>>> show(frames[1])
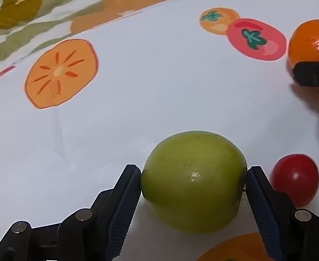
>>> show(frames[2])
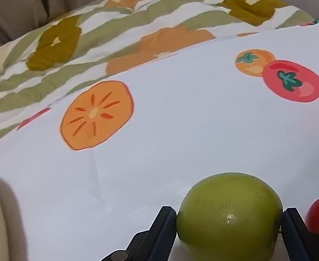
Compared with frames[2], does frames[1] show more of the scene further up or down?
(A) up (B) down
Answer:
(B) down
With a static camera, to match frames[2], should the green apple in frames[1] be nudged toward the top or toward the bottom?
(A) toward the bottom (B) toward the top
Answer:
(A) toward the bottom
